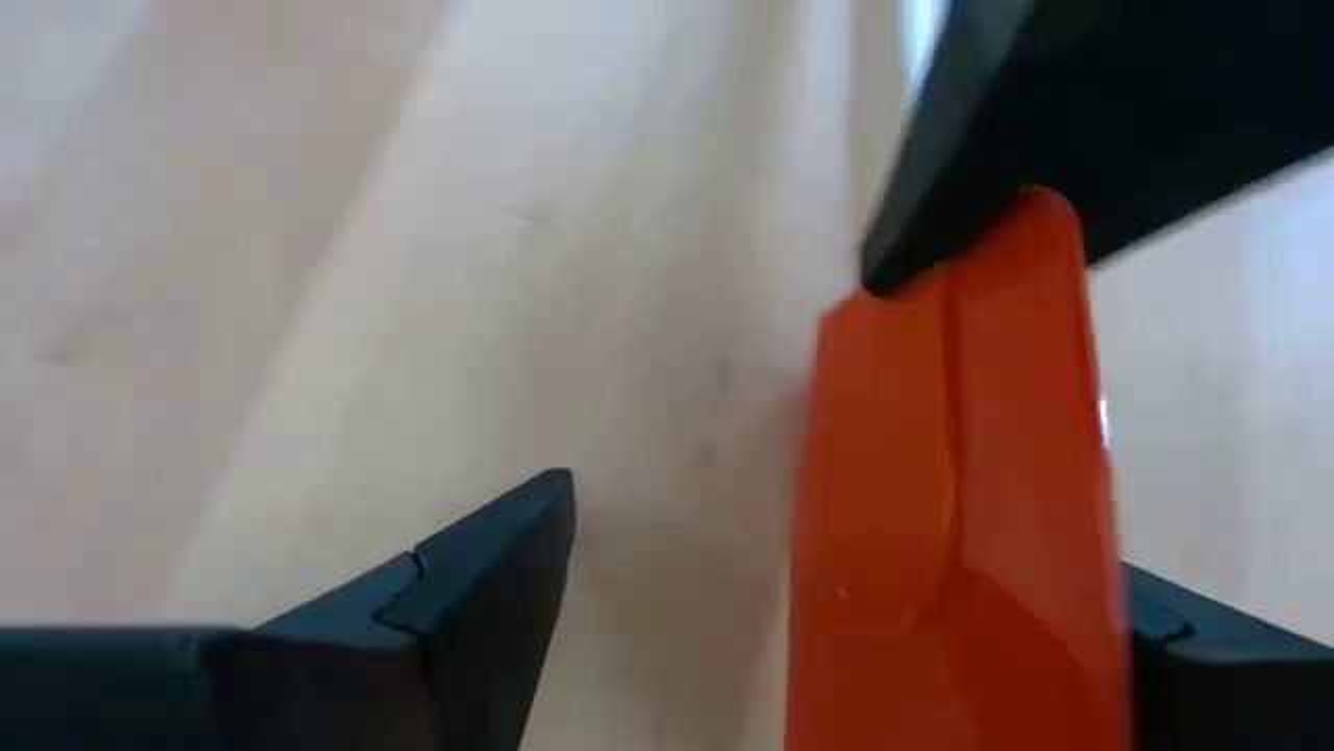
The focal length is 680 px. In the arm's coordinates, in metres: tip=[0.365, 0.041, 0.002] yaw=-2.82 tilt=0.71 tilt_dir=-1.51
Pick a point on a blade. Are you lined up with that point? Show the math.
Blade: pixel (949, 520)
Going straight down, the gripper lands at: (720, 508)
Offset right in the picture ≈ 0.012 m
Offset up in the picture ≈ -0.008 m
Picture right, in the arm's axes = (cos(yaw), sin(yaw)) = (cos(-2.82), sin(-2.82)) = (-0.949, -0.316)
Picture up, in the arm's axes = (-sin(yaw), cos(yaw)) = (0.316, -0.949)
Move = offset right · picture right + offset up · picture up = 0.012 · (-0.949, -0.316) + (-0.008) · (0.316, -0.949) = (-0.014, 0.004) m
Target = tip + move = (0.365, 0.041) + (-0.014, 0.004) = (0.351, 0.045) m
Length of the move = √((-0.014)² + 0.004²) = 0.015 m
Lined up (within 0.02 m)? 0.015 < 0.02, so yes
